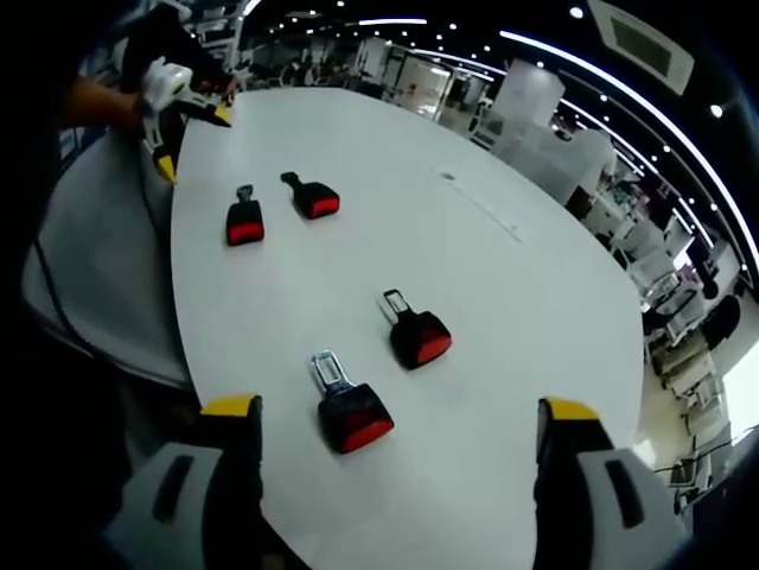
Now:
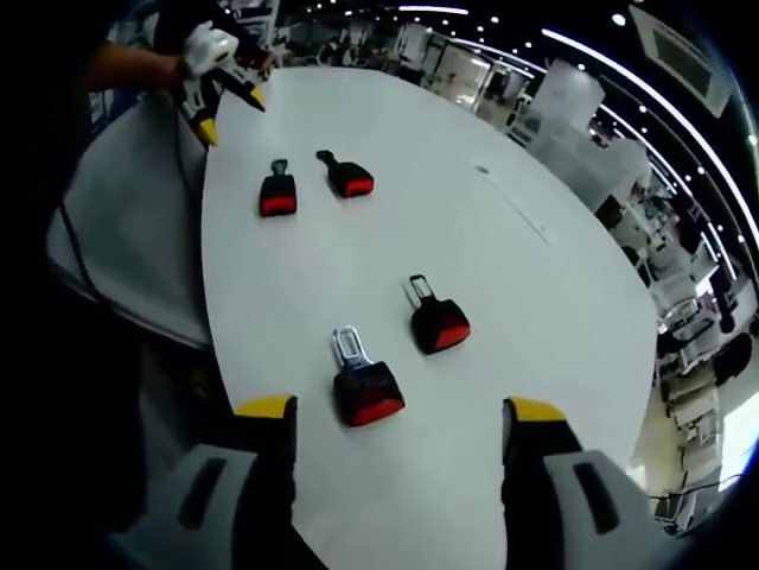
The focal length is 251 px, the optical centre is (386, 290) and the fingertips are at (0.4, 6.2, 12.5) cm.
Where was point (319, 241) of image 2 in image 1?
[289, 265]
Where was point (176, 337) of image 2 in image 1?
[156, 378]
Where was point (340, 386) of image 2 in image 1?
[325, 412]
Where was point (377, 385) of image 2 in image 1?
[363, 407]
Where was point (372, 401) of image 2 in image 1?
[359, 425]
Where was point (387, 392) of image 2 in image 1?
[373, 413]
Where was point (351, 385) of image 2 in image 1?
[336, 410]
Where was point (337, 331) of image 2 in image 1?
[315, 357]
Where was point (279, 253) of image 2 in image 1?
[249, 281]
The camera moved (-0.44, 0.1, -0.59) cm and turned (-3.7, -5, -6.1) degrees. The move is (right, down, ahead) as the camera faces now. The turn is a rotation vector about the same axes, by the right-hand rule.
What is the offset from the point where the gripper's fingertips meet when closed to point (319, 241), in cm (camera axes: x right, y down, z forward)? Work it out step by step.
Same point in image 1: (289, 265)
Lens distortion: small
Corrected for the turn = (289, 265) rotated by (3.7, 5, 6.1) degrees = (317, 241)
Parallax in x = 317 - 319 = -2 px, too small to triangulate
Estimated depth: about 28.8 cm
Right of the camera: about -8.0 cm
Down from the camera: about -5.9 cm
Offset = (right, down, depth) - fingertips = (-8.0, -5.9, 28.8) - (0.4, 6.2, 12.5) = (-8.4, -12.1, 16.3) cm
Would closing now pinch that exact spot? no
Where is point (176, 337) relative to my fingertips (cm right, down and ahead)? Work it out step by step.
Same point in image 1: (156, 378)
Lens distortion: too large to triangulate
Estimated depth: about 15.8 cm
Right of the camera: about -18.3 cm
Down from the camera: about 4.1 cm
Offset = (right, down, depth) - fingertips = (-18.3, 4.1, 15.8) - (0.4, 6.2, 12.5) = (-18.7, -2.1, 3.3) cm
Would closing now pinch that exact spot? no
